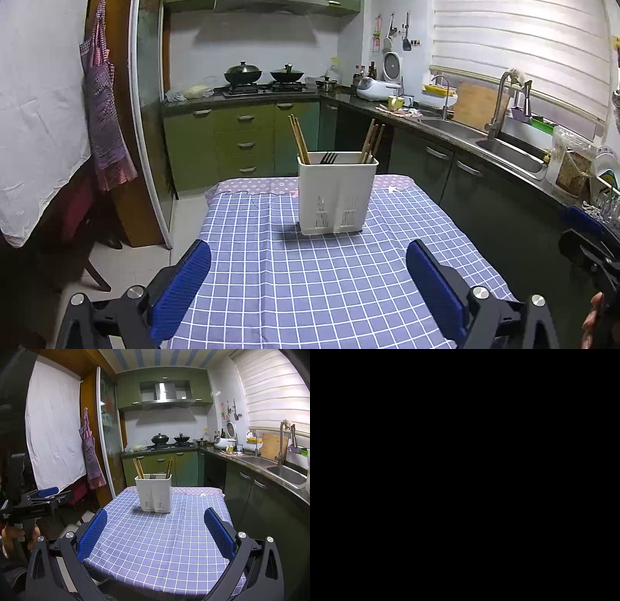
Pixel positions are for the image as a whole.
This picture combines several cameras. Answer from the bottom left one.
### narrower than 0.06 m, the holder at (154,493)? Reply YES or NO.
NO

